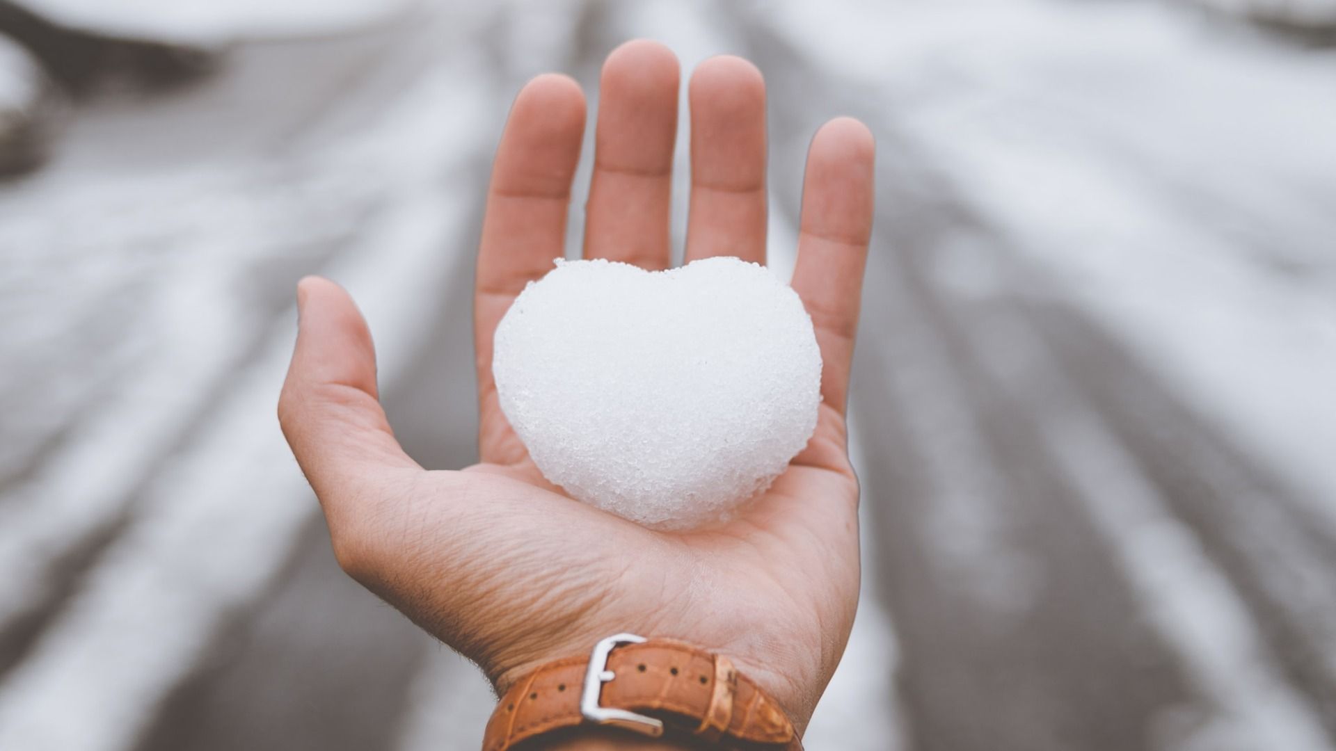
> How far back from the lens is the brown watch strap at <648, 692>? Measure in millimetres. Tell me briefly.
The brown watch strap at <648, 692> sits 249 mm from the camera.
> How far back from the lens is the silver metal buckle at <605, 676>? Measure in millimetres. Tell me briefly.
The silver metal buckle at <605, 676> sits 252 mm from the camera.
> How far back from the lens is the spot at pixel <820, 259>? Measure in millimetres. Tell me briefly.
The spot at pixel <820, 259> sits 371 mm from the camera.
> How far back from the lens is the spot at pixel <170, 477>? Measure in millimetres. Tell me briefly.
The spot at pixel <170, 477> sits 456 mm from the camera.
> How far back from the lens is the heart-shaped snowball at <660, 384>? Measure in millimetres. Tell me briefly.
The heart-shaped snowball at <660, 384> sits 308 mm from the camera.
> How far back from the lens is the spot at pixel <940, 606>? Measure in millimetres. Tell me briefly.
The spot at pixel <940, 606> sits 415 mm from the camera.
